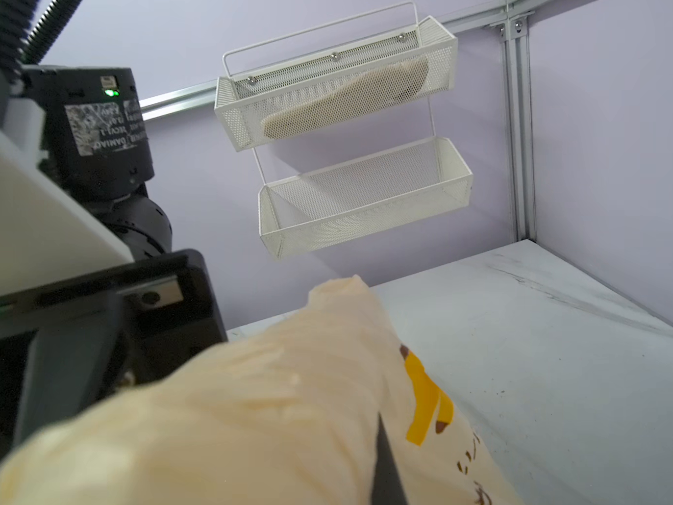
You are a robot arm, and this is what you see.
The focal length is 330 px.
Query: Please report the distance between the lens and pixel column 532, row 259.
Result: It's roughly 0.570m from the lens.
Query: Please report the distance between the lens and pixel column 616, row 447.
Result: It's roughly 0.293m from the lens.
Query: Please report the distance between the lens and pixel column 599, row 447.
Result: It's roughly 0.296m from the lens.
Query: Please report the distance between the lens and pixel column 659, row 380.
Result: It's roughly 0.330m from the lens.
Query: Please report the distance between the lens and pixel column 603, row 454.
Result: It's roughly 0.292m from the lens.
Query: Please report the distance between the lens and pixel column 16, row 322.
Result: It's roughly 0.103m from the lens.
